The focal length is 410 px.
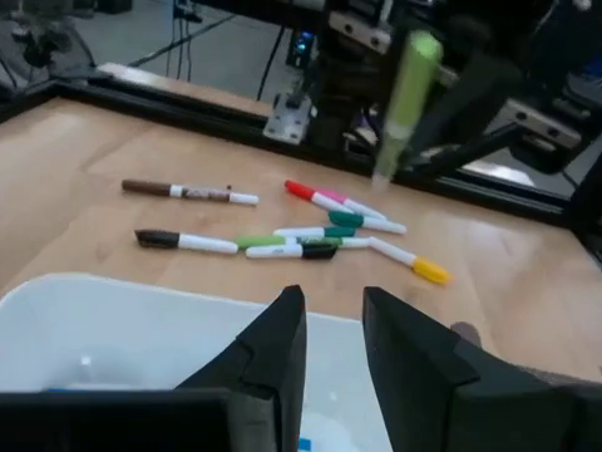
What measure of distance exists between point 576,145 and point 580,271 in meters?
0.305

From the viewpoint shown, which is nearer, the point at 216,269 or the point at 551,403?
the point at 551,403

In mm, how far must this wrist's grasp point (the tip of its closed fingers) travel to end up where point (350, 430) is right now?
161

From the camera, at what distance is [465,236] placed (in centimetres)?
47.9

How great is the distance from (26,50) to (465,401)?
2.644 meters

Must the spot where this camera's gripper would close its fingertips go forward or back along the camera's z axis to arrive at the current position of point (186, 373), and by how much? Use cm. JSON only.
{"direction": "forward", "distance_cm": 12.1}

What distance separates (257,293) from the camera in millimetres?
327

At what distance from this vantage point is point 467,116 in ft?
0.764

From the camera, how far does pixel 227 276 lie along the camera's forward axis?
334mm

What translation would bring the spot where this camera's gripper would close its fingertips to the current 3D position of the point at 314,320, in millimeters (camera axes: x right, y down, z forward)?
(-1, 29, 102)

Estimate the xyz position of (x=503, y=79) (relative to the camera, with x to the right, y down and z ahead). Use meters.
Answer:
(0.111, -0.080, 0.224)

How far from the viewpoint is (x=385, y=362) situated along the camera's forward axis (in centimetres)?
8.6

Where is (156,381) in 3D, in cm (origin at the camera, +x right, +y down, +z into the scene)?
(-8.4, 9.0, 23.2)

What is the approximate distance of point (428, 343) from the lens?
72 mm

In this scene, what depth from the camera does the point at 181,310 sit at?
20.6cm

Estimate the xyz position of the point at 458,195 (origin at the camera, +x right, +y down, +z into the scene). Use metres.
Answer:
(0.210, -0.041, 0.547)

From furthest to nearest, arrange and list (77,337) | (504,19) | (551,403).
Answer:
1. (504,19)
2. (77,337)
3. (551,403)

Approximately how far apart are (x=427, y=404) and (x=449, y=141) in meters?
0.201

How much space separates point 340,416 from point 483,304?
0.211 m

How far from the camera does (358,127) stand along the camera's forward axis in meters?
0.551

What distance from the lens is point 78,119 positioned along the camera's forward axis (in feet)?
1.612

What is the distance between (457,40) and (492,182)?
1.281ft

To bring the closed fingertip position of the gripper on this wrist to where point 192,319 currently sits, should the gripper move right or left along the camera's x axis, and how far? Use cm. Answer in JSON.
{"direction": "left", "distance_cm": 6.4}

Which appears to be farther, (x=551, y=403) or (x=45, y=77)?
(x=45, y=77)

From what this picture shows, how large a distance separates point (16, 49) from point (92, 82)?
80.56 inches

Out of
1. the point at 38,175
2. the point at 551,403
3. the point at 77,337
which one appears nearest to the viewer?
the point at 551,403
